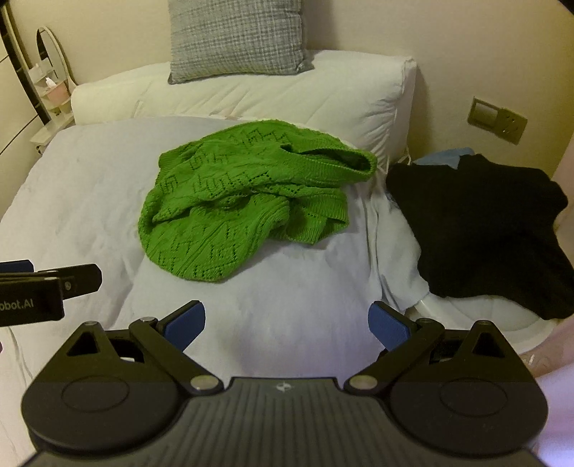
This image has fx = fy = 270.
Input: Is the white pillow at 287,93 nearer the camera than the sheet at 287,305, or is it the reverse?
Output: sheet
Input: Can you estimate how far the white pillow at 287,93 is from the sheet at 287,305 in mm? Number only.
Output: 441
Input: Need the closer of pixel 426,271 and the black garment at 495,230 to the camera.
Output: black garment at 495,230
Input: Let me know the depth of the grey checked cushion at 240,40. (Unit: mm) Number only.
Output: 458
Input: Give an estimate of the distance between the wall socket at 497,120 and pixel 426,271. (Unit: mm) Number only.
Output: 470
Input: What's the depth of pixel 145,162 in this frame in mm? Number only.
Output: 599
